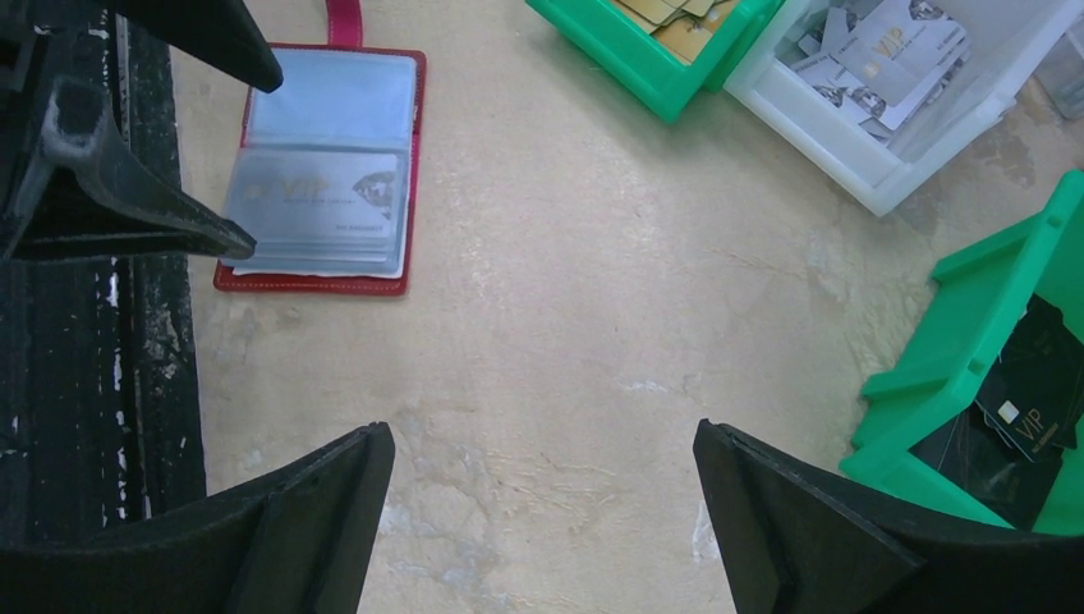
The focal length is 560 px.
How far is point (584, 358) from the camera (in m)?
0.308
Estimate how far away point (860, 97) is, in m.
0.347
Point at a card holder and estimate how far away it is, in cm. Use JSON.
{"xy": [336, 124], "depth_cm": 32.3}
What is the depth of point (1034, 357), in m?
0.313
